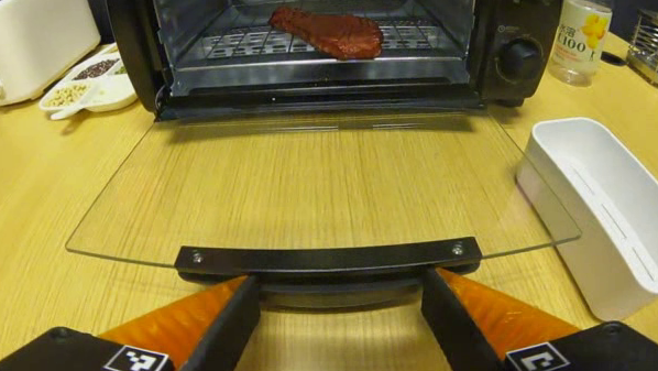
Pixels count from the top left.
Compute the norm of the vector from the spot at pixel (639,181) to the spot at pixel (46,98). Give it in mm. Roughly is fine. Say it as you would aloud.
five hundred fifty-nine millimetres
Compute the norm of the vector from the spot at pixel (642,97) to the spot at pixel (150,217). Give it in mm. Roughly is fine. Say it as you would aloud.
five hundred three millimetres
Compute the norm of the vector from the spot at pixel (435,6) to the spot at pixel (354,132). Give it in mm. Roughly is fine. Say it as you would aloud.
one hundred seventy-eight millimetres
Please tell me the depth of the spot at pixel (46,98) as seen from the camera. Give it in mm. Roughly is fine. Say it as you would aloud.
three hundred eight millimetres
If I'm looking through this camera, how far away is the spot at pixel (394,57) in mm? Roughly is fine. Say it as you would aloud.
two hundred fifty-one millimetres
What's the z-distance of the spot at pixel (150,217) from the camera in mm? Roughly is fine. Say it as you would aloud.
two hundred thirteen millimetres
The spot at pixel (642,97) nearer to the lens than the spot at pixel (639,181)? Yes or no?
no
